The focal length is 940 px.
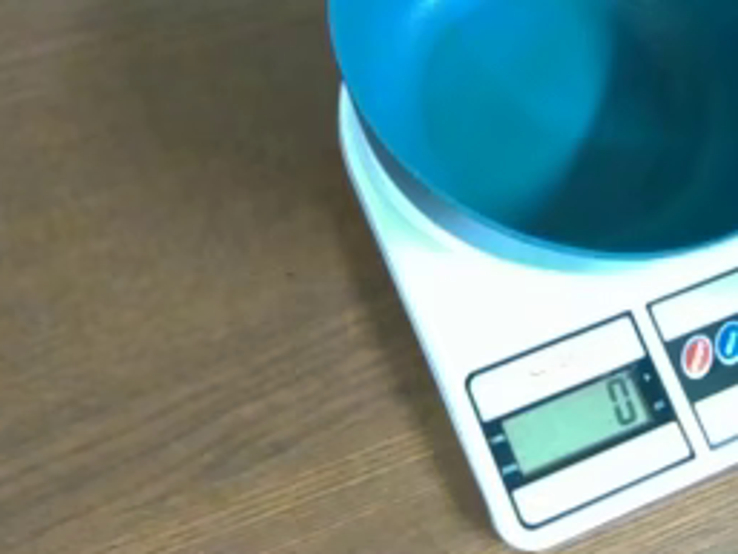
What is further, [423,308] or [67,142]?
[67,142]

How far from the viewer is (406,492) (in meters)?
0.336

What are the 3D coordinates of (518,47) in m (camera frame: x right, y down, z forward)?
(0.058, -0.089, 0.353)

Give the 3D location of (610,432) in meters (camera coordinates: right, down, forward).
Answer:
(0.084, 0.054, 0.330)

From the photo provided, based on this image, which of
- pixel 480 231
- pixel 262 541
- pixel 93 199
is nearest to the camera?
pixel 480 231

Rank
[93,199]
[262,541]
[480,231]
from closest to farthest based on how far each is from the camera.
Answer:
[480,231] → [262,541] → [93,199]

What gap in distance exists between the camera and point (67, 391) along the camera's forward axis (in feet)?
1.114

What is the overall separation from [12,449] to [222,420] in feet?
0.237

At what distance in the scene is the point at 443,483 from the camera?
337mm

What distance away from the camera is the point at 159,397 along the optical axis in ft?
1.118

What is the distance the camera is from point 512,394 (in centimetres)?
32.8

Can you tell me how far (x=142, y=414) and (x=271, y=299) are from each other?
6.2cm

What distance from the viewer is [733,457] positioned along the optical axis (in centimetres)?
33.3

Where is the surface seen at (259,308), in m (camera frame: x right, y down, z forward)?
(-0.041, 0.011, 0.354)

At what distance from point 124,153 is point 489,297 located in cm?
15.6

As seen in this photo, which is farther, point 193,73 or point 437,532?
point 193,73

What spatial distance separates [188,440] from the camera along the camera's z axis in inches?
13.25

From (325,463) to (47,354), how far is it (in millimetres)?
108

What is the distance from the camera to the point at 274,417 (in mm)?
341

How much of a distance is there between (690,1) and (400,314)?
0.164 meters

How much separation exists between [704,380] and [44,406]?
0.775ft

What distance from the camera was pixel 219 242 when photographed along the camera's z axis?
362 mm

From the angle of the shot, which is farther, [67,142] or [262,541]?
[67,142]
